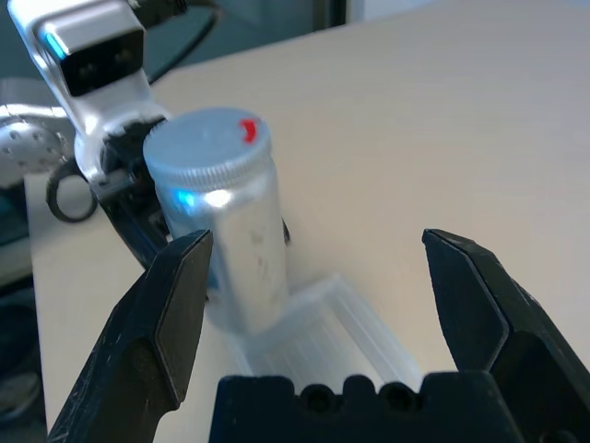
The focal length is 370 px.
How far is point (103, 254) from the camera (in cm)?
38.3
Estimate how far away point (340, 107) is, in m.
0.58
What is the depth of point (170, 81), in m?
0.70
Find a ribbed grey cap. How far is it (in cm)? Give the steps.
Position in the image: (204, 149)
Edges: (147, 165), (268, 134)
Size in pixels = sqrt((268 - 147)**2 + (165 - 134)**2) = 125 px
True size ~ 5.0 cm
Distance from the camera = focal length * true size / size in pixels = 370 * 5.0 / 125 = 14.8 cm
